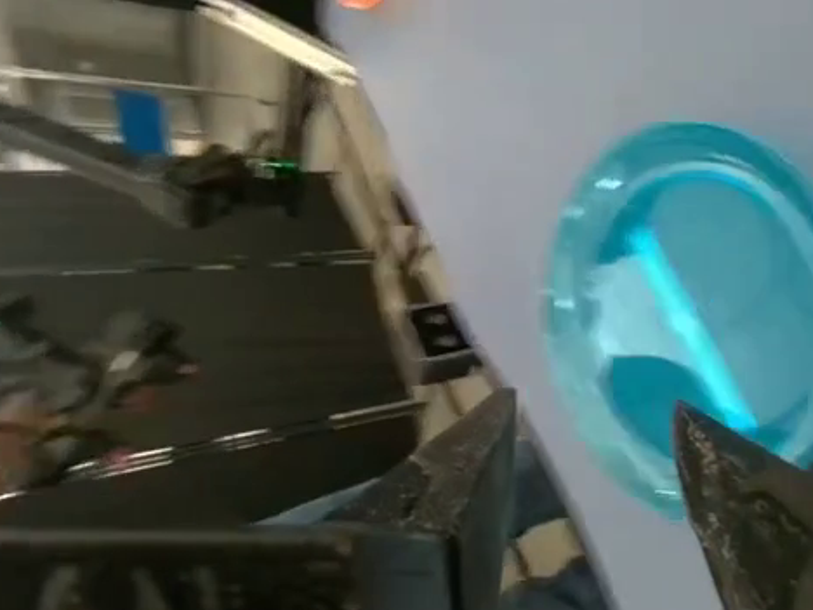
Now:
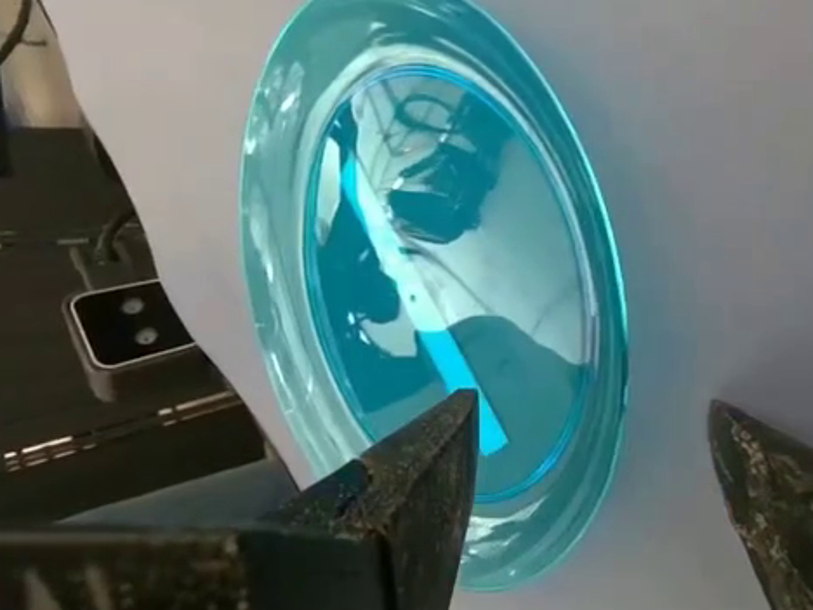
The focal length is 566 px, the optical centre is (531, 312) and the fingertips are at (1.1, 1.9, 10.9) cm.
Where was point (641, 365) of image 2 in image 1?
out of view
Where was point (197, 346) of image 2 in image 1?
[477, 350]
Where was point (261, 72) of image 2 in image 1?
[592, 165]
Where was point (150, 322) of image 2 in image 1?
[451, 330]
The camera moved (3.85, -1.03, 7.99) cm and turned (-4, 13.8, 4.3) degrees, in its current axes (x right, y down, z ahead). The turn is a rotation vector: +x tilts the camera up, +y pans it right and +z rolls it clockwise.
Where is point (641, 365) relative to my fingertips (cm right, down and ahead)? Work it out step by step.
Same point in image 1: out of view, so can't triangulate
Depth by eye ≈ 11.6 cm
Right of the camera = (x - centre x) * depth / focal length = (641 - 531) * 11.6 / 566 = 2.3 cm
Down from the camera = (y - centre y) * depth / focal length = (365 - 312) * 11.6 / 566 = 1.1 cm
From the fingertips = (right, down, depth) - fingertips = (2.3, 1.1, 11.6) - (1.1, 1.9, 10.9) = (1.2, -0.8, 0.7) cm
If I closed now, would that point be between the fingertips? maybe
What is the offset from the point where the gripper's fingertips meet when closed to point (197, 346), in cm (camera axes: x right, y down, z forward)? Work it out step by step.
Same point in image 1: (477, 350)
Lens distortion: small
With the camera's turn undone = (477, 350) rotated by (4, -13.8, -4.3) degrees = (335, 321)
Shift in x = 335 - 197 = 138 px
Pixels from centre = 335 - 531 = -196 px
Depth = (focal length * move right - pixels from centre * move ahead) / shift = (566 * 3.85 - (-196) * 7.99) / 138 = (2179.1 - (-1566.04)) / 138 = 3745.14 / 138 = 27.1 cm
Right of the camera ≈ -16.2 cm
Down from the camera ≈ 1.6 cm
From the fingertips = (right, down, depth) - fingertips = (-16.2, 1.6, 27.1) - (1.1, 1.9, 10.9) = (-17.3, -0.3, 16.2) cm
If I closed now, would that point be between the fingertips? no
